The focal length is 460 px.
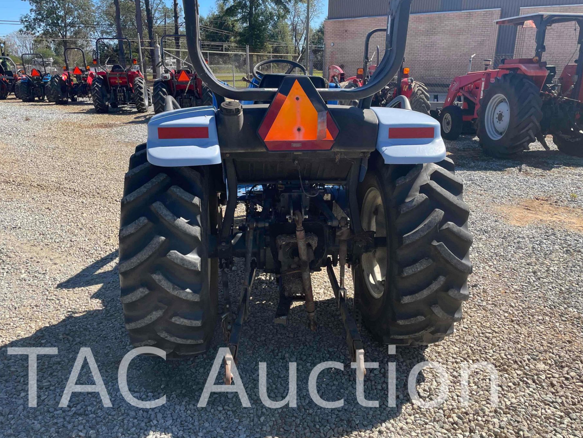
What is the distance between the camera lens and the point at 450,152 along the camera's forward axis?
9.52 metres

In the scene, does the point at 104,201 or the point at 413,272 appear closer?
the point at 413,272

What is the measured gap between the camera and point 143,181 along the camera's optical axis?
2.55 meters

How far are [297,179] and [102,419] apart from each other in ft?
5.70

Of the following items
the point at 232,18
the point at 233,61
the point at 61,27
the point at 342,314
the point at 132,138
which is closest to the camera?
the point at 342,314

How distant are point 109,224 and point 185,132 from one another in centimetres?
336

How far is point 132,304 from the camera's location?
2437 mm

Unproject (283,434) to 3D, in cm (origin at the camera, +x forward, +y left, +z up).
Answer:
(232, 4, -109)

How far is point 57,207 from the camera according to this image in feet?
19.6

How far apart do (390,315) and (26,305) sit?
9.02 feet

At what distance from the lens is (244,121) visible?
241cm

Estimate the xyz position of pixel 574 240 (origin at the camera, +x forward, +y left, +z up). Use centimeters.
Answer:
(492, -300, -23)

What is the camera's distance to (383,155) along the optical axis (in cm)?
242

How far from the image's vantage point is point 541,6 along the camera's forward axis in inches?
883

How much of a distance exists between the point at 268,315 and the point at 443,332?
1262 mm

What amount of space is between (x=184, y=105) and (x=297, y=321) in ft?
38.2

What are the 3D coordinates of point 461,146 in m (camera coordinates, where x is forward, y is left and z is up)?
(10.25, -3.77, 1.60)

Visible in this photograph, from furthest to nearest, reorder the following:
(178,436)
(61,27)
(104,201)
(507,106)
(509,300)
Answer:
(61,27)
(507,106)
(104,201)
(509,300)
(178,436)

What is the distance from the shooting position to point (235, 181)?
2.72 m

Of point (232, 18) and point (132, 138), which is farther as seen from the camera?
point (232, 18)

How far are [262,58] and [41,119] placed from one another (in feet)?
49.8

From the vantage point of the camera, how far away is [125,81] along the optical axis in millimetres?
15896

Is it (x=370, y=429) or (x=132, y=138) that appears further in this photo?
(x=132, y=138)
